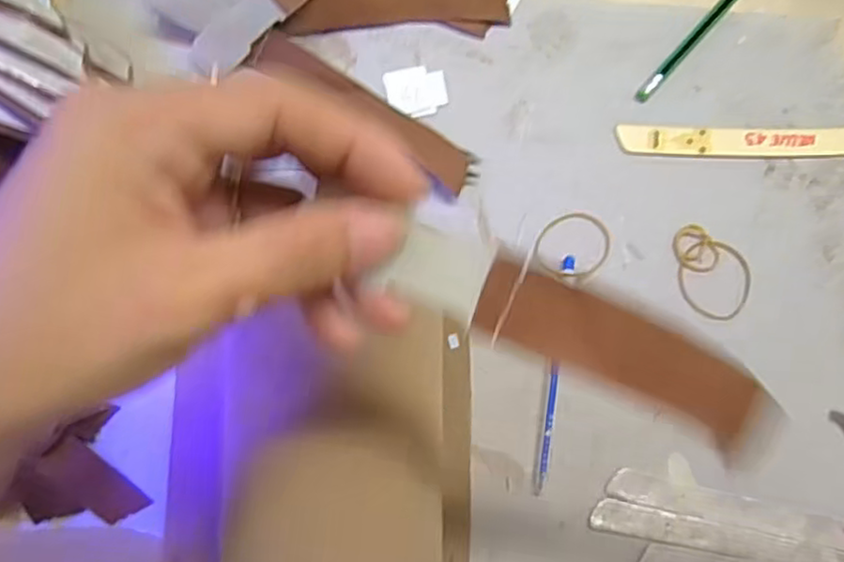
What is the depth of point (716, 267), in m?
0.404
